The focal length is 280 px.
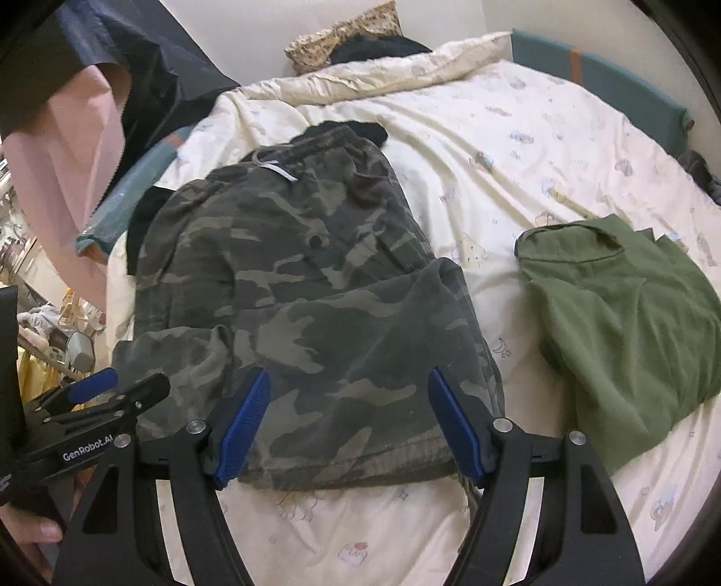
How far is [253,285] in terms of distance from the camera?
33.7cm

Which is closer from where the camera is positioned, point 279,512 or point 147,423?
point 279,512

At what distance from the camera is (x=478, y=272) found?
29.6 centimetres

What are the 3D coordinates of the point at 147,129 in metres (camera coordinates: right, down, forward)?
(-0.639, -0.539, 0.576)

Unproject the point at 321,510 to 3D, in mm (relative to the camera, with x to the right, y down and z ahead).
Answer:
(-28, 203, 212)

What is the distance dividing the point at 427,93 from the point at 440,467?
2.972 feet

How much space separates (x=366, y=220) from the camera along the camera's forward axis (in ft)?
1.234

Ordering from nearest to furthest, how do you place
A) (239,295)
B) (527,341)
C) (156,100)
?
(527,341), (239,295), (156,100)

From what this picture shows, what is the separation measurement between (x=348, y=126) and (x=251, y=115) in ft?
1.486

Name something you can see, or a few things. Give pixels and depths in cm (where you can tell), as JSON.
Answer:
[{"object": "rumpled duvet", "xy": [382, 77], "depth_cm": 68.1}, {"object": "folded green garment", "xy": [630, 324]}, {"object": "bear-print sheet", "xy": [517, 149], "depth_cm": 39.5}, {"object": "pants", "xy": [292, 271], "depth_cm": 37.7}]

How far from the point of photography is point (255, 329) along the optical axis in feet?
0.994

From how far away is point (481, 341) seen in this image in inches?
9.05

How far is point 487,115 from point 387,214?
1.473ft

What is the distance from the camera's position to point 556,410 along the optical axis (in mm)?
191

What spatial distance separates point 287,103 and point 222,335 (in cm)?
92.6

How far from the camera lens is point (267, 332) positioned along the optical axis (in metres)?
0.299

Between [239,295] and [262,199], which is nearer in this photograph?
[239,295]

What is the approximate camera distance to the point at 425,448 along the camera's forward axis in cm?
19.5
